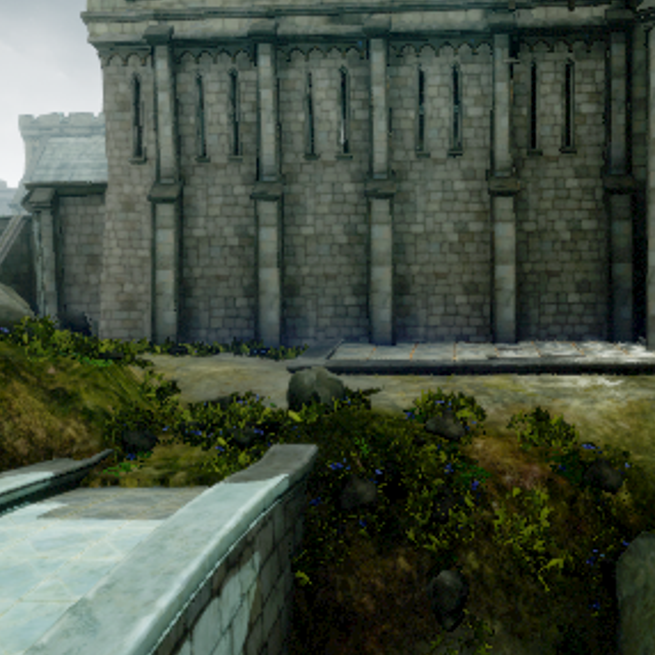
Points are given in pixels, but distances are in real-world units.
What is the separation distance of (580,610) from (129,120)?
1793 centimetres

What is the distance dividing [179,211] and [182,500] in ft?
43.9

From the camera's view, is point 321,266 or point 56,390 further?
point 321,266

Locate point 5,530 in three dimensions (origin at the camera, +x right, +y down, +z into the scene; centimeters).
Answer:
(-349, 221, 879)

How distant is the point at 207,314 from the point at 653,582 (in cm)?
1491

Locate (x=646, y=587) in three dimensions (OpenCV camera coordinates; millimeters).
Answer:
(4729, 3815, 10482)

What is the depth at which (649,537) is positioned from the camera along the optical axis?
1075cm

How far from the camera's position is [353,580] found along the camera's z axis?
36.3 feet

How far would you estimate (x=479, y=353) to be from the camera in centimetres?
1858

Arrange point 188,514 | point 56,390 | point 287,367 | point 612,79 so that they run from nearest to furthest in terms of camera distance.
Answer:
point 188,514 < point 56,390 < point 287,367 < point 612,79

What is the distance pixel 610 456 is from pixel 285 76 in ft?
46.4

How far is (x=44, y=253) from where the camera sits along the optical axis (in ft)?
103

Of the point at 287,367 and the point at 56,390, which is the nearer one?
the point at 56,390

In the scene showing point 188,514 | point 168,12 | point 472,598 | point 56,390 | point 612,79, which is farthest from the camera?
point 168,12

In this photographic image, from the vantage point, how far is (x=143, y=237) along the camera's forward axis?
2235cm

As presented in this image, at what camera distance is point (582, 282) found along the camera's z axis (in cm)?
2003

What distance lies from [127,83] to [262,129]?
428 cm

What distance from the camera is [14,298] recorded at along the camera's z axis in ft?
46.2

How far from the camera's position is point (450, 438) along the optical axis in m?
12.6

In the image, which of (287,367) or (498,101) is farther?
(498,101)

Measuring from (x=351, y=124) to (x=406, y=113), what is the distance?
1.62 m

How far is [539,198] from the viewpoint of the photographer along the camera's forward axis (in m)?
20.1

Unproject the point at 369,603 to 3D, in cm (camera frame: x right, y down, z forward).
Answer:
(68, 402, 1098)
